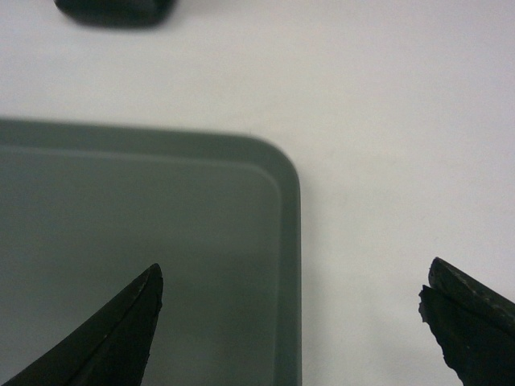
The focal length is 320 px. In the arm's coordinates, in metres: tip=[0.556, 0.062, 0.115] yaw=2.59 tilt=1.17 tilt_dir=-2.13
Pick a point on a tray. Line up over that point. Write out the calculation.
Tray: at (102, 203)
Spot straight below the gripper: (281, 322)
Gap right in the image ≈ -0.102 m
Gap up in the image ≈ 0.066 m
Image right, in the arm's axes = (cos(yaw), sin(yaw)) = (cos(2.59), sin(2.59)) = (-0.852, 0.524)
Image up, in the arm's axes = (-sin(yaw), cos(yaw)) = (-0.524, -0.852)
Move = gap right · image right + gap up · image up = -0.102 · (-0.852, 0.524) + 0.066 · (-0.524, -0.852) = (0.052, -0.110) m
Target = tip + move = (0.556, 0.062) + (0.052, -0.110) = (0.608, -0.048) m
Distance to move = √(0.052² + (-0.110)²) = 0.122 m
Already lined up (within 0.02 m)? 0.122 ≥ 0.02, so no
